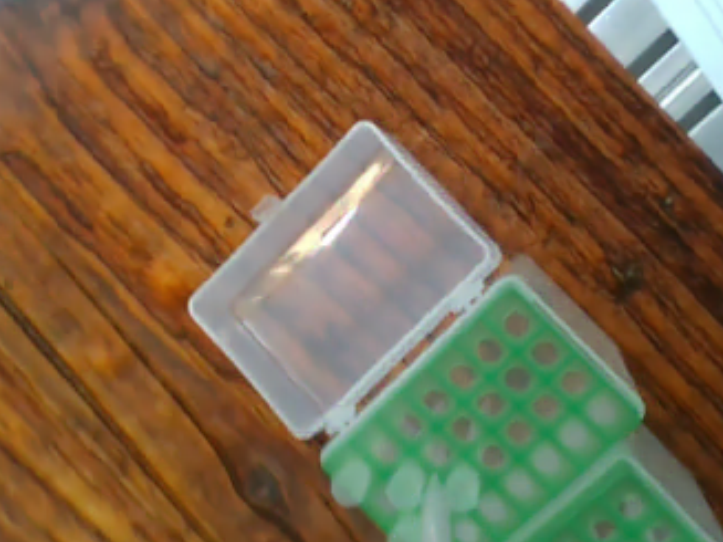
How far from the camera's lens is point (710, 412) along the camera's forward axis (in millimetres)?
543

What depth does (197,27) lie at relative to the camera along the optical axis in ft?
1.868

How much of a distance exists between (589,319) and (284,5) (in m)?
0.240

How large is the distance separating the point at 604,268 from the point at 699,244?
5.3cm

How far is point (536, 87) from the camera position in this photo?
0.537 meters

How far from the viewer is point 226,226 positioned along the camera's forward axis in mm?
583

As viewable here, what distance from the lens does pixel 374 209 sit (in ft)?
1.817

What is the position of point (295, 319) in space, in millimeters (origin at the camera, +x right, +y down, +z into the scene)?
(-38, 28, 574)

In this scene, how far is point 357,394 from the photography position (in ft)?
1.521

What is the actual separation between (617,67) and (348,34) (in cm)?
14.8

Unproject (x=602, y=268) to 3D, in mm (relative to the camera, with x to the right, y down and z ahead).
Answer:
(133, -1, 544)

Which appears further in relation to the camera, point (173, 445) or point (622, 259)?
point (173, 445)

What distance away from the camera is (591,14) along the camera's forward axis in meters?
0.527

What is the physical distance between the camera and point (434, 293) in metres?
0.556

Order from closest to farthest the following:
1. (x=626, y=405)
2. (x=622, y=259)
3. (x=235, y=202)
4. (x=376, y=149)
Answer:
(x=626, y=405)
(x=376, y=149)
(x=622, y=259)
(x=235, y=202)

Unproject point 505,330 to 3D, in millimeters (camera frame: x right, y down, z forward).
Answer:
(62, 26, 424)

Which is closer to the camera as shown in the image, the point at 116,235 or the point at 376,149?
the point at 376,149

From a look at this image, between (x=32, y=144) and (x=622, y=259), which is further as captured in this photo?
(x=32, y=144)

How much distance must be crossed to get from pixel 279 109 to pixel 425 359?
199mm

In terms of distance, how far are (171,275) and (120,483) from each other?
0.134 m

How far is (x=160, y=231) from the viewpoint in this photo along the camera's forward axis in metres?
0.592

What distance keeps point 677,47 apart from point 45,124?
35.7 centimetres

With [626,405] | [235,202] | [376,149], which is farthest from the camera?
[235,202]
